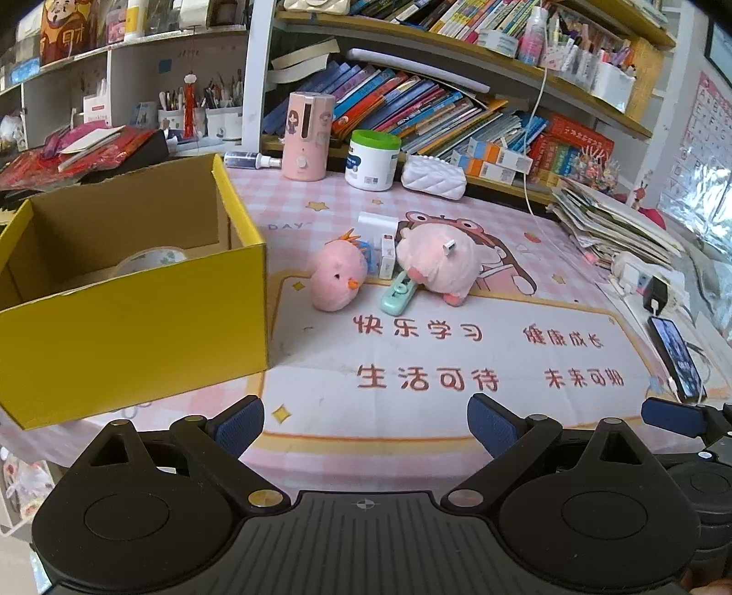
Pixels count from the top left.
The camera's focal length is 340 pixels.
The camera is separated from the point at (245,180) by 55.8 cm.
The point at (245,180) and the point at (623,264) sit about 72.7 cm from each other.
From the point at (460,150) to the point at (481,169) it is 6.5 cm.
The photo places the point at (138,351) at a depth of 18.8 cm.
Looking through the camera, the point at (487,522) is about 5.2 cm away.
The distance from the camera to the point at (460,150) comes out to 68.9 cm.
